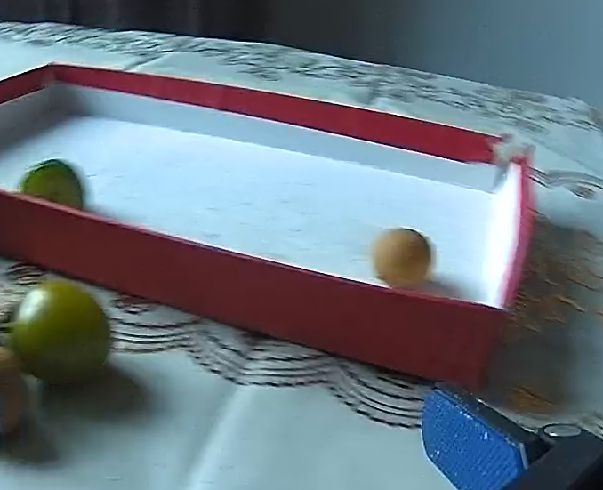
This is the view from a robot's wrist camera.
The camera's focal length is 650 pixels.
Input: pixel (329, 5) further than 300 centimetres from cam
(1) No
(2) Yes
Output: 1
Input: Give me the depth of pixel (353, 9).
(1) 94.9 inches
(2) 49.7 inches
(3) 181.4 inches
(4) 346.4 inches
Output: 2
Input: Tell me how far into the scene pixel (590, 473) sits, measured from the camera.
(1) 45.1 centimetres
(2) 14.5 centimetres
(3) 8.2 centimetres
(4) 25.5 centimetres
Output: 3
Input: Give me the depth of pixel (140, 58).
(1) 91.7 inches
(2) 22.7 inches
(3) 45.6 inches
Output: 2
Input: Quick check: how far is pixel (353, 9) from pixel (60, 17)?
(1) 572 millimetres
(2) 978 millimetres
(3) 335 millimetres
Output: 1
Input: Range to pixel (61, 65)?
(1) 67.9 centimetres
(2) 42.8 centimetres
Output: 2
